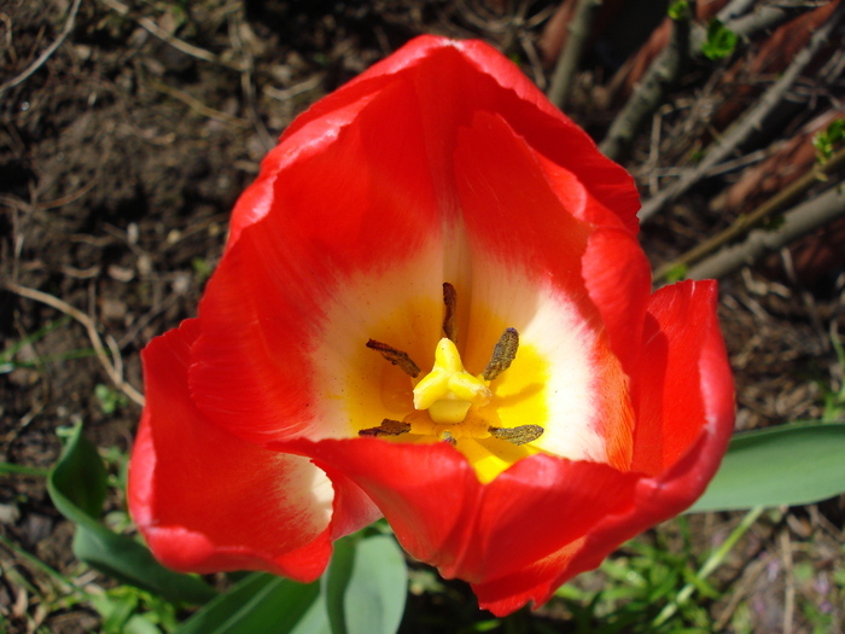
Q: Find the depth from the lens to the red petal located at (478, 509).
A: 12.9 cm.
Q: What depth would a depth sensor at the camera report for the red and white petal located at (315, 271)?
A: 16.0 cm.
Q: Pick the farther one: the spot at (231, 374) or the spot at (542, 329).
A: The spot at (542, 329).
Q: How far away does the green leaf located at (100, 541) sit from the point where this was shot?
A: 16.2 cm.
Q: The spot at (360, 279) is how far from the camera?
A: 16.9 cm.
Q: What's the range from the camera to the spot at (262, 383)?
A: 14.6 cm.
